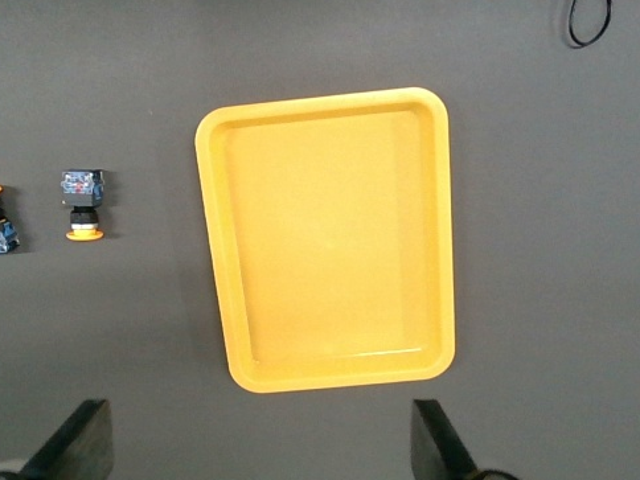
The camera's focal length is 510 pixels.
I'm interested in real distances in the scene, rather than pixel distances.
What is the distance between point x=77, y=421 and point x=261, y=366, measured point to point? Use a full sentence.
The 3D distance between point x=77, y=421 and point x=261, y=366 comes to 50.7 cm.

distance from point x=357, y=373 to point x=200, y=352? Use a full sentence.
Between point x=357, y=373 and point x=200, y=352, the distance is 19.4 cm.

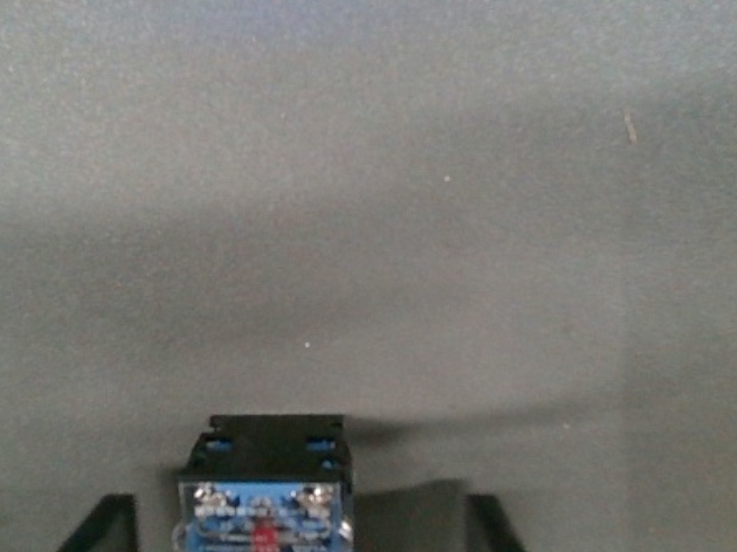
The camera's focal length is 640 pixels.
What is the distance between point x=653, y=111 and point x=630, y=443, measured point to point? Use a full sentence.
The 3D distance between point x=653, y=111 and point x=630, y=443 comes to 7.7 cm.

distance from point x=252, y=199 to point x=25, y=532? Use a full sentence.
Between point x=252, y=199 and point x=25, y=532, the distance is 10.8 cm.

